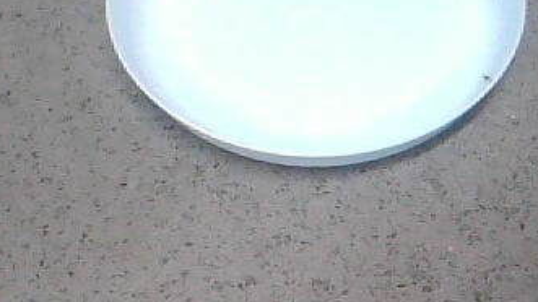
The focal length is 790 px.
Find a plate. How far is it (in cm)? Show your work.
Position in the image: (316, 26)
Endpoints: (109, 26), (522, 26)
Span in pixels = 522 - 109 = 413 px
Real span ≈ 18.0 cm
Depth = focal length * real span / span in pixels = 790 * 18.0 / 413 = 34.4 cm
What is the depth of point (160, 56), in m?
0.35
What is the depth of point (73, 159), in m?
0.33
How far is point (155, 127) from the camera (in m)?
0.34
